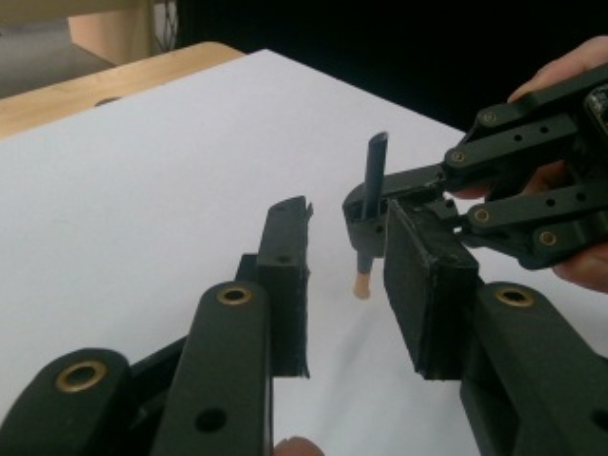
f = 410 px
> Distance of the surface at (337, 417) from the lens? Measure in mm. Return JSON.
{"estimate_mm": 227}
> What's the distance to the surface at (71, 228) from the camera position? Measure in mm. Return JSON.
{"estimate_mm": 292}
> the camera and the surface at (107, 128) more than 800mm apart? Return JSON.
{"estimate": false}
